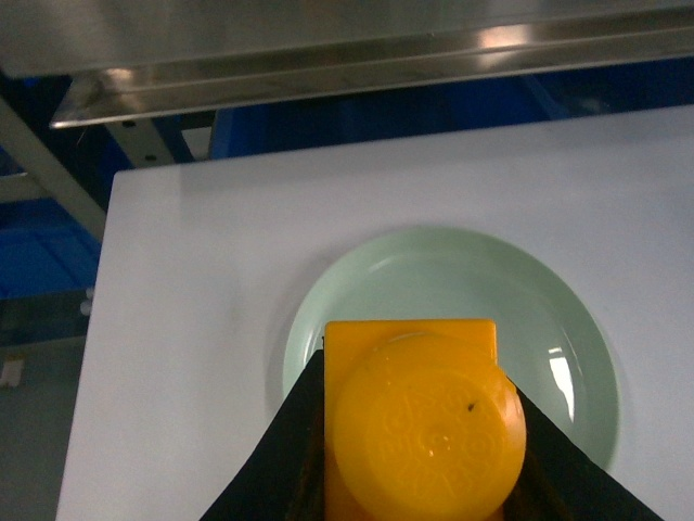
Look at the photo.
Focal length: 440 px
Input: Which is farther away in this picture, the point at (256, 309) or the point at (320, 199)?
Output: point at (320, 199)
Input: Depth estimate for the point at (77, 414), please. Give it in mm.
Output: 261
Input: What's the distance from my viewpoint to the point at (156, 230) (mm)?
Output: 321
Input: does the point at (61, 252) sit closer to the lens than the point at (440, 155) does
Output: nope
